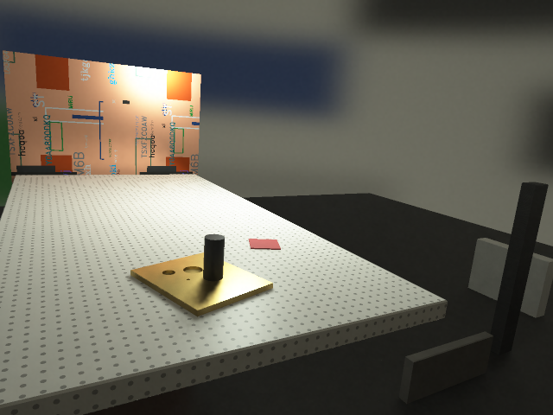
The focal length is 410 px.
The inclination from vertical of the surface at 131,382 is 0°.
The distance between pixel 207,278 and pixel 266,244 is 218 millimetres.
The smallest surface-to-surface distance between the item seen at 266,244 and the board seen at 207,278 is 94 millimetres.
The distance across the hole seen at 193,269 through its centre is 29 millimetres.
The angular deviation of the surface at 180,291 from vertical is 90°.
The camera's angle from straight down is 77°.
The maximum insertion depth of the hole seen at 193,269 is 5 millimetres.
